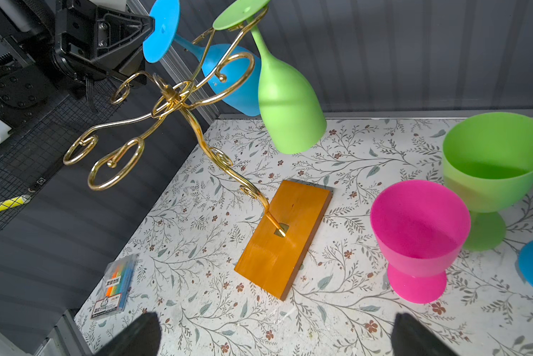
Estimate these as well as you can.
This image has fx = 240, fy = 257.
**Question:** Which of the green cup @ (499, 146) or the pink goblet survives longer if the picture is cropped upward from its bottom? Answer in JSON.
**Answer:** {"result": "the green cup"}

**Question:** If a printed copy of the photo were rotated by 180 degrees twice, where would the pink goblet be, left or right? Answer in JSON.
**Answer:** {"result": "right"}

